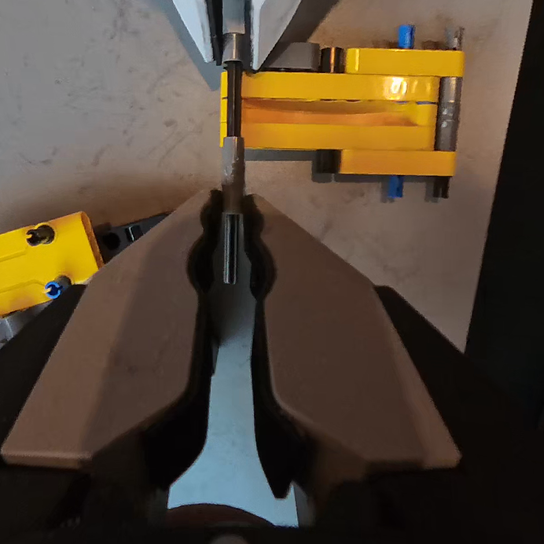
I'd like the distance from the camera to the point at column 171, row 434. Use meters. 0.070 meters, roughly.
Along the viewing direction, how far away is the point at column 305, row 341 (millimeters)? It's about 84 millimeters away.
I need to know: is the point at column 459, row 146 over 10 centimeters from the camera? yes
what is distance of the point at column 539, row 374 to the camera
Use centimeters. It's roughly 29.6 centimeters from the lens.
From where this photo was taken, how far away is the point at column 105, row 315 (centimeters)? Somewhere near 8.6 centimeters.
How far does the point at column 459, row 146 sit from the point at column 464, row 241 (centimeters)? ~3.5 centimeters
